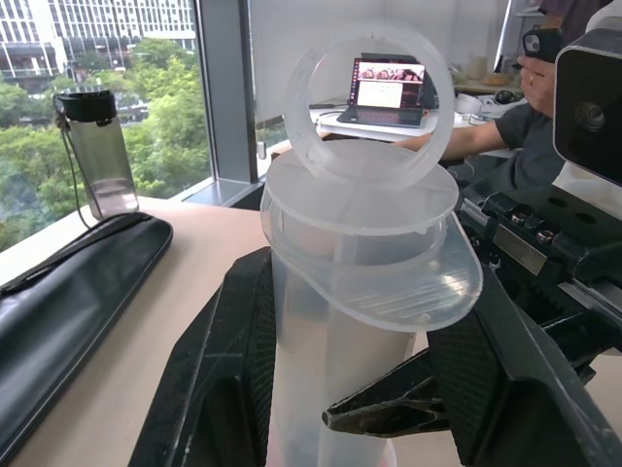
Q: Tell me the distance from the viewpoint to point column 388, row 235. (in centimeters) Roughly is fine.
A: 7 centimeters
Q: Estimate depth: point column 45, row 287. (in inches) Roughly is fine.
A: 15 inches
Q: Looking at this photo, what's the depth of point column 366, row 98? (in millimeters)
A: 1321 millimeters
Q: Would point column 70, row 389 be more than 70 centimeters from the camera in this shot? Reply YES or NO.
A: NO
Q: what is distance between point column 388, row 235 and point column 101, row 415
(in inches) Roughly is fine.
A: 12 inches
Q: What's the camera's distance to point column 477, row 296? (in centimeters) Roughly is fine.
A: 7 centimeters
